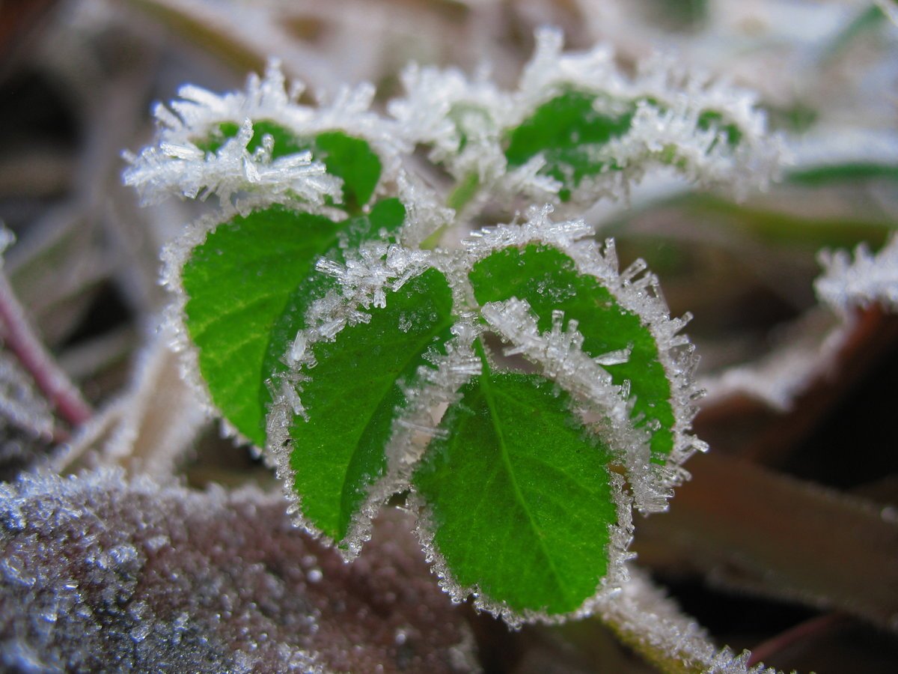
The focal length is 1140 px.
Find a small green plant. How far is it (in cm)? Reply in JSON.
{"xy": [449, 308], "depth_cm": 5.1}
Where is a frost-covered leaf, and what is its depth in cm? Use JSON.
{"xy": [599, 331], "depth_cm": 5.0}
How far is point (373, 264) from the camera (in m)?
0.050
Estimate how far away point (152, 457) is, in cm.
6.9
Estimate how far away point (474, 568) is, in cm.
5.2
